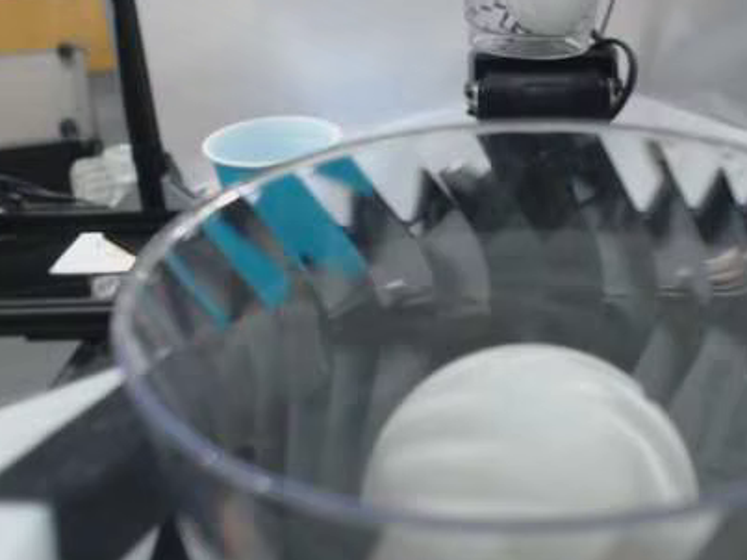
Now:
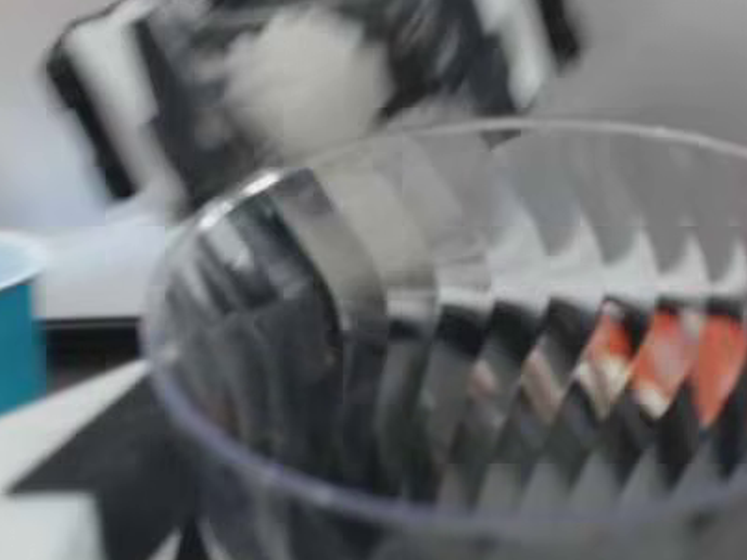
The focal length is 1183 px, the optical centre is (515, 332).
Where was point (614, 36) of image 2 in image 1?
out of view
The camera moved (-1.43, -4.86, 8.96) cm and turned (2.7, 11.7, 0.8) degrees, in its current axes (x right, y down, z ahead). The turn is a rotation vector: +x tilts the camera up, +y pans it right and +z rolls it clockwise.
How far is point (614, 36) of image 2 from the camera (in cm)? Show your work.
Same point in image 1: out of view, so can't triangulate
Depth ~ 94.0 cm
